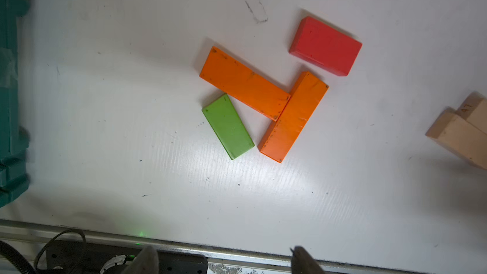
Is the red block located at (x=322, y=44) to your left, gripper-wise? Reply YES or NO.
NO
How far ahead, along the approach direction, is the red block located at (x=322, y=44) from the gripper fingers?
About 13.8 cm, forward only.
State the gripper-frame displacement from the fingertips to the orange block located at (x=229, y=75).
0.4 cm right, 6.1 cm up and 13.2 cm forward, relative to the hand.
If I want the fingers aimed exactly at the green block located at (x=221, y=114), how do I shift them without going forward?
0.4 cm left and 2.7 cm up should do it.
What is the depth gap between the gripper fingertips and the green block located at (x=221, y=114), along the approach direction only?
Close to 12.7 cm.
